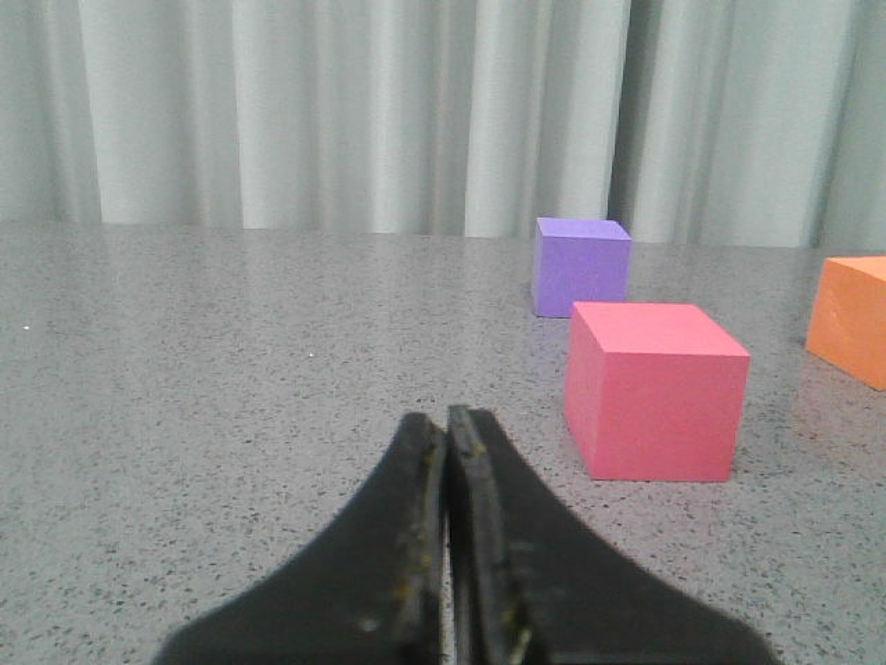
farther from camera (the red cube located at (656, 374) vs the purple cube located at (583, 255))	the purple cube
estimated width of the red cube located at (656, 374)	8.1 cm
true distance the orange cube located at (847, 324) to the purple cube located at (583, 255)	16.2 cm
